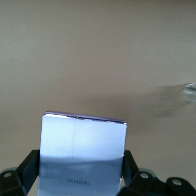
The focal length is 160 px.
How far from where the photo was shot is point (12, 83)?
0.437 metres

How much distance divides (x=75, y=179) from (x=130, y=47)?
1.376 feet

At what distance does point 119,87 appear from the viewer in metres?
0.486

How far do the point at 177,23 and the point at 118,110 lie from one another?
31.9 cm

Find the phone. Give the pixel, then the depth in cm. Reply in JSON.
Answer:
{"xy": [83, 149], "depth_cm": 13.3}

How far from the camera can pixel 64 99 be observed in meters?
0.467

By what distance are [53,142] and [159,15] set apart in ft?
1.605

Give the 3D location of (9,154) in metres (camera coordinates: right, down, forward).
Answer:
(-0.269, 0.172, 0.468)

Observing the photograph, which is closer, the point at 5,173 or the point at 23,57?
the point at 5,173

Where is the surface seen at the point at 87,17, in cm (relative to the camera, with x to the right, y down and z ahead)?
(-2.9, -22.7, 43.9)

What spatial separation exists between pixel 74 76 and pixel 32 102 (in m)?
0.144

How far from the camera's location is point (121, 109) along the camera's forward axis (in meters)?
0.499

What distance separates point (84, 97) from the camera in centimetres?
47.5

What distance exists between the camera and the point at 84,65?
1.510 ft

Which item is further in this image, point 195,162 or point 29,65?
point 195,162

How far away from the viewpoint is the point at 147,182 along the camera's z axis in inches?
4.01

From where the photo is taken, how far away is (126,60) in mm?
475

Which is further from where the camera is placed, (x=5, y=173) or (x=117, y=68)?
(x=117, y=68)
